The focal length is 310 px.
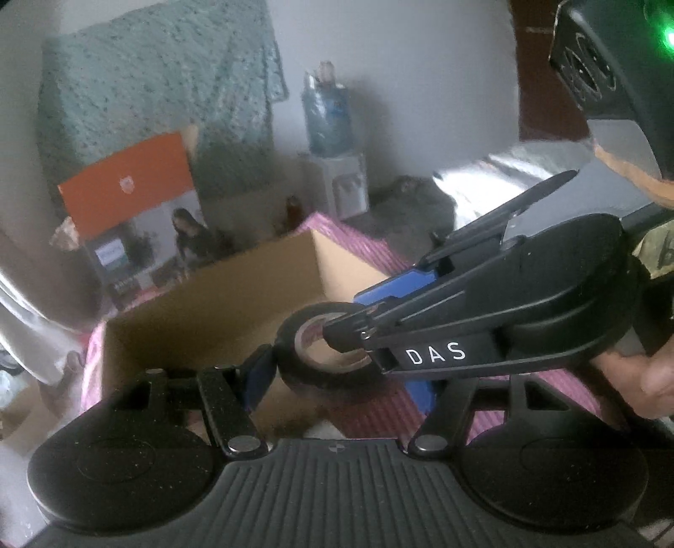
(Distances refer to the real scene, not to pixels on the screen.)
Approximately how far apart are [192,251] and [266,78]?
99.0cm

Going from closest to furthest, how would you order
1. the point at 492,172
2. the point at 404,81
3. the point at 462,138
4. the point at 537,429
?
the point at 537,429, the point at 492,172, the point at 404,81, the point at 462,138

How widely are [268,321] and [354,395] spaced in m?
0.299

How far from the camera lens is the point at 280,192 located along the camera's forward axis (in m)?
1.647

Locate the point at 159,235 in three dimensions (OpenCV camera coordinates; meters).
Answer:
(-0.559, -0.132, 0.873)

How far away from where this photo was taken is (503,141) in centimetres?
226.8

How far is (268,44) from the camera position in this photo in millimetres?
1239

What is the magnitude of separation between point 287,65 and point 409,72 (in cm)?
78.9

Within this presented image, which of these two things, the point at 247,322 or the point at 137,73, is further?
the point at 137,73

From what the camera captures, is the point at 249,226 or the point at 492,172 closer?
the point at 492,172

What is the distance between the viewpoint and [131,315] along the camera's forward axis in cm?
30.7

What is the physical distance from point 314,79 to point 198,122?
1.978 feet

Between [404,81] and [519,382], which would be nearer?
[519,382]

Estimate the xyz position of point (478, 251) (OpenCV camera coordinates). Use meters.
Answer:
(0.062, -0.012, 0.130)

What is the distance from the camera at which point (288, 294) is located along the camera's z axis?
41.9 cm

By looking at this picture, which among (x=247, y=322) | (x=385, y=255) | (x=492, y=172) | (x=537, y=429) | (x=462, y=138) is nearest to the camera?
(x=537, y=429)

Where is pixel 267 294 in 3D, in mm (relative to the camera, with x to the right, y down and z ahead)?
(-90, 22, 400)

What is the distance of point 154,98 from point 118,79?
228 mm

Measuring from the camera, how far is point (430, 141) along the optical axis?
1.938 meters

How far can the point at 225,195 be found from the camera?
1511 millimetres

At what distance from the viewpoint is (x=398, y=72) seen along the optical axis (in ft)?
5.289

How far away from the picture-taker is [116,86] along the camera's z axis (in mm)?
985

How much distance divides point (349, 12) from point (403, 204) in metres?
1.201
